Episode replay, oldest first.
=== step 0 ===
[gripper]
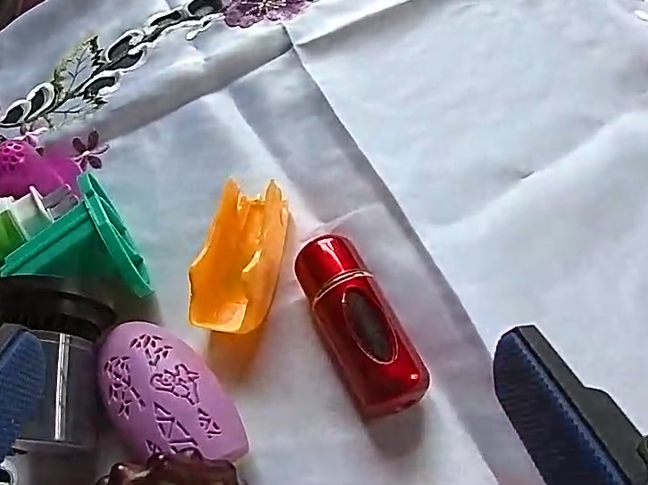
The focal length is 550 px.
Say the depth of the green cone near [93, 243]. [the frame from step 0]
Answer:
Around 0.230 meters
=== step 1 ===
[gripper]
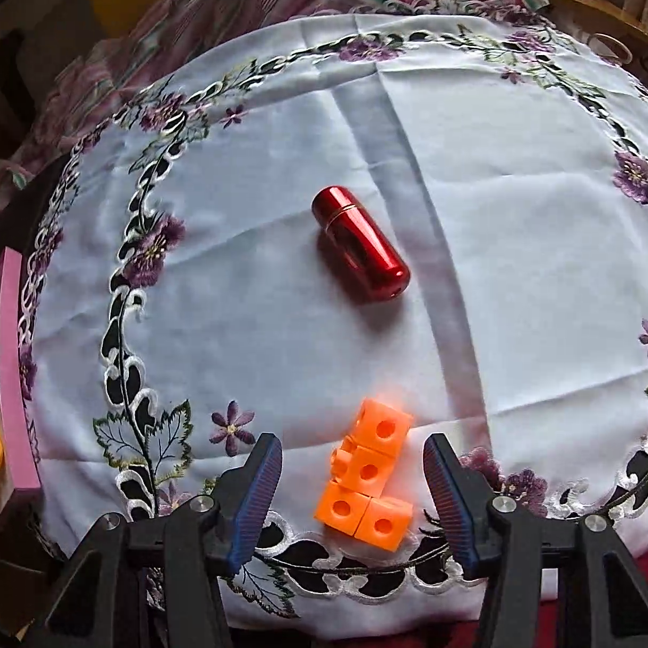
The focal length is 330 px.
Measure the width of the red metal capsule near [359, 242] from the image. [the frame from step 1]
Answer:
Around 0.026 meters
